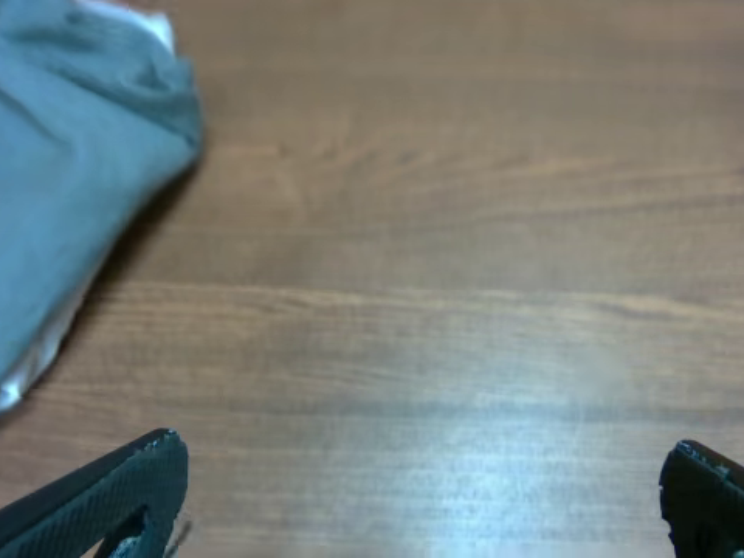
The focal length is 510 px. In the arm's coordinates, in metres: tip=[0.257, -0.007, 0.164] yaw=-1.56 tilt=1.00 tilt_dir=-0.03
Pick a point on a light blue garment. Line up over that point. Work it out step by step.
Light blue garment: pixel (65, 124)
Going straight down, the gripper lands at: (400, 534)
Gap right in the picture ≈ -0.186 m
Gap up in the picture ≈ 0.184 m
Picture right, in the arm's axes = (cos(yaw), sin(yaw)) = (cos(-1.56), sin(-1.56)) = (0.011, -1.000)
Picture up, in the arm's axes = (-sin(yaw), cos(yaw)) = (1.000, 0.011)
Move = gap right * picture right + gap up * picture up = -0.186 * (0.011, -1.000) + 0.184 * (1.000, 0.011) = (0.182, 0.188) m
Target = tip + move = (0.257, -0.007) + (0.182, 0.188) = (0.439, 0.181) m
Distance to move = sqrt(0.182^2 + 0.188^2) = 0.262 m
Lined up before moving (within 0.02 m)? 0.262 >= 0.02, so no
